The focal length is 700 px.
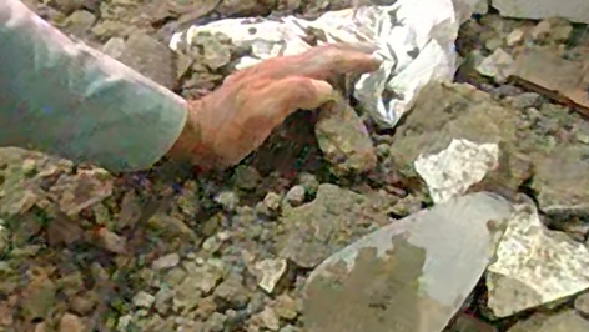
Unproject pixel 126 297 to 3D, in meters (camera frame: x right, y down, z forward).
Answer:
(-0.124, 0.096, 0.532)

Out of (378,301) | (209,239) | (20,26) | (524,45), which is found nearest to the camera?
(20,26)

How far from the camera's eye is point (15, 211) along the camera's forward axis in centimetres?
55.9

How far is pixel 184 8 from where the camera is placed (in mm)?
761

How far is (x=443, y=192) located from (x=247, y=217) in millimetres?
151

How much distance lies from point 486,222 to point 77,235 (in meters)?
0.307

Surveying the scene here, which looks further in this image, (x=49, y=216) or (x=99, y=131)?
(x=49, y=216)

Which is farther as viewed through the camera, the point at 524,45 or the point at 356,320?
the point at 524,45

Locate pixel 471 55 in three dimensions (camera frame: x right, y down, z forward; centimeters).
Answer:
(17.8, -11.2, 69.5)

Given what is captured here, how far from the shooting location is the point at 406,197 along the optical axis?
540 mm

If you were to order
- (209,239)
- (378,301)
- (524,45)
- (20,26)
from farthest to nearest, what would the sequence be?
(524,45) > (209,239) > (378,301) > (20,26)

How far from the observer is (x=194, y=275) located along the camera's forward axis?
540 millimetres

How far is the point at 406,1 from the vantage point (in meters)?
0.640

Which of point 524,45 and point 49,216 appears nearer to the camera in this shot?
point 49,216

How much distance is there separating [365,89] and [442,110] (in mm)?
70

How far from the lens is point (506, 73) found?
0.674m

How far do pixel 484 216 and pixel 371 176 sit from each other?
11.6 cm

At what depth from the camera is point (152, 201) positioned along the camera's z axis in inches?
22.01

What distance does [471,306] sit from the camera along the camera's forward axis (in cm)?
50.1

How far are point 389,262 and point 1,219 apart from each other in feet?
0.994

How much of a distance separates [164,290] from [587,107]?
0.408m

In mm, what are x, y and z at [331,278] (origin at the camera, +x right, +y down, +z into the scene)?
(26, 78, 503)

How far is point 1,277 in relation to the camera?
53.2 centimetres
